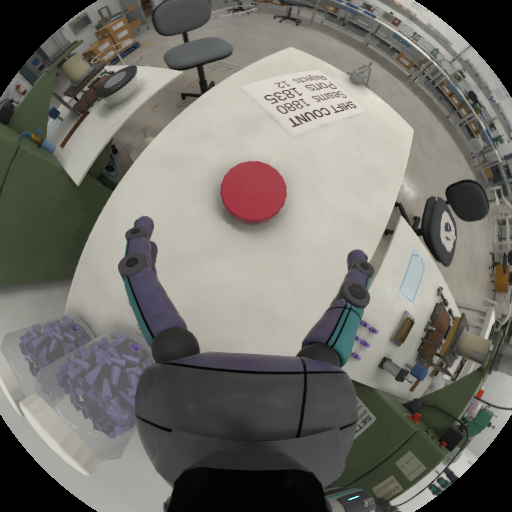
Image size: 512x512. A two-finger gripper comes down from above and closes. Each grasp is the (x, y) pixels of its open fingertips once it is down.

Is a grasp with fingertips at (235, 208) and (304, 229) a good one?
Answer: No

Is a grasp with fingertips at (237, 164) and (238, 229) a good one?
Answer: Yes

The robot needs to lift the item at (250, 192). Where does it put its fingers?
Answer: [[218, 189], [288, 201]]

